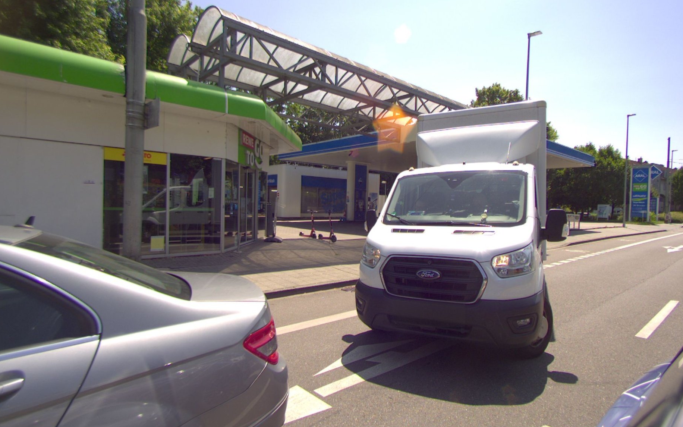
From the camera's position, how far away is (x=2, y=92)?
6728 millimetres

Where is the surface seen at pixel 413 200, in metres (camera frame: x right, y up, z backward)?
(1.14, 0.20, -5.85)

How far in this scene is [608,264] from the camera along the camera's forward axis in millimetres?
11009

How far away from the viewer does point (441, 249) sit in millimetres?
3642

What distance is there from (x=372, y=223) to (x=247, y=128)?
6606mm

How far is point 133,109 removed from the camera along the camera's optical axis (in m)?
7.04

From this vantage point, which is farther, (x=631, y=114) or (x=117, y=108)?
(x=631, y=114)

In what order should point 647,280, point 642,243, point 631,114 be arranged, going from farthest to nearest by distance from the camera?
point 631,114 > point 642,243 > point 647,280

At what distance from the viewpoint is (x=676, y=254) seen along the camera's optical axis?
543 inches

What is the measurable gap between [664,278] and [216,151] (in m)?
11.2

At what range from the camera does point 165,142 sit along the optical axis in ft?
28.3

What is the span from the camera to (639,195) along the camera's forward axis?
4767 centimetres

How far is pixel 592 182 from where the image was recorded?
5408 centimetres

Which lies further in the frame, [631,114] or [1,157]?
[631,114]

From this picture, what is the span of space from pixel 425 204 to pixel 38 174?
24.1 ft

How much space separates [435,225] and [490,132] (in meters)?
2.57

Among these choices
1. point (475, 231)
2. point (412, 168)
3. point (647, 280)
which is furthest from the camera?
point (647, 280)

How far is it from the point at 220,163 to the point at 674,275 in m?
11.5

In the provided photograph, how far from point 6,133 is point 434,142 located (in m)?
7.79

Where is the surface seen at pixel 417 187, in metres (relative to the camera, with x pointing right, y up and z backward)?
(1.20, 0.39, -5.87)

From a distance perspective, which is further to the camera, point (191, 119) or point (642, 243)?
point (642, 243)

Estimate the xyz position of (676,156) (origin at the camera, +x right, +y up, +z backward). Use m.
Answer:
(47.69, 7.77, -53.01)

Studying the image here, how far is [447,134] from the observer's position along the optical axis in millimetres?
6189
